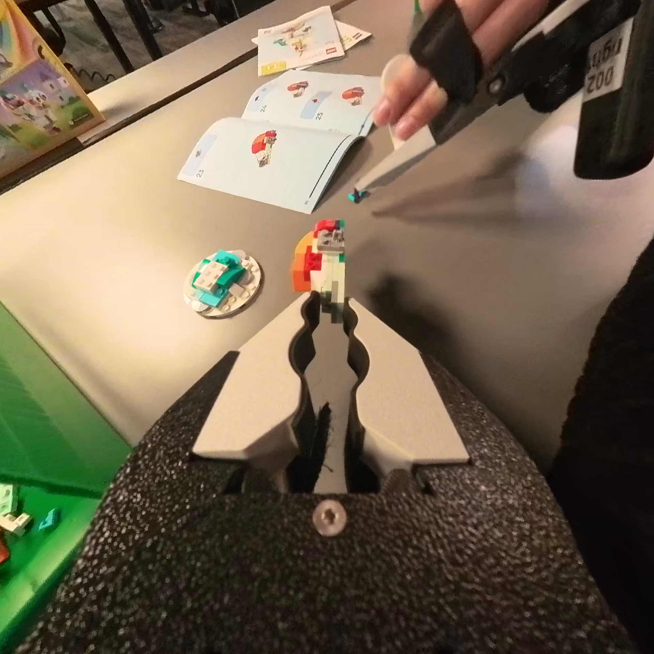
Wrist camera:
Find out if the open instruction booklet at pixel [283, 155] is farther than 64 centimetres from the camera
No

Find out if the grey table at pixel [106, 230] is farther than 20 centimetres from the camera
Yes

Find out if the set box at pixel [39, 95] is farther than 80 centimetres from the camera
No

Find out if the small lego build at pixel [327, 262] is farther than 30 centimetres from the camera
No

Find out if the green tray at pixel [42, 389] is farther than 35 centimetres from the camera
No

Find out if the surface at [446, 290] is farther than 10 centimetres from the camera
Yes

